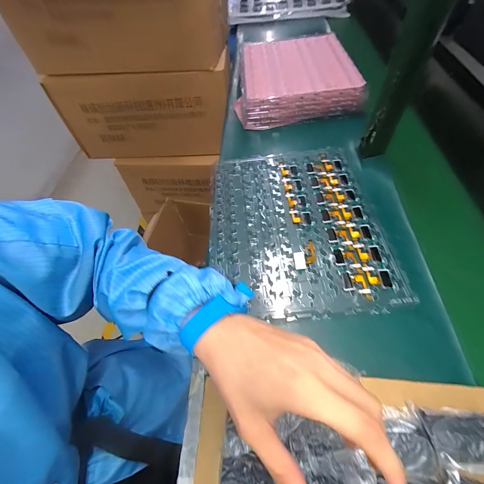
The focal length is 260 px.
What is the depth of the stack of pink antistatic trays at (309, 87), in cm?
72.5
